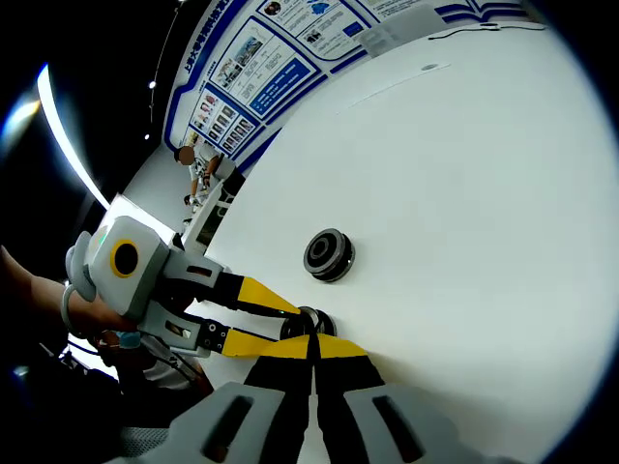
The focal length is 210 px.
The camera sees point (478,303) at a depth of 0.080 meters.
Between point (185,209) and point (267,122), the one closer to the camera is point (267,122).
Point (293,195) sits 0.319 meters from the camera.
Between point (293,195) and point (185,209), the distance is 4.441 meters.
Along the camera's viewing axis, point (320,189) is 0.266 meters out.
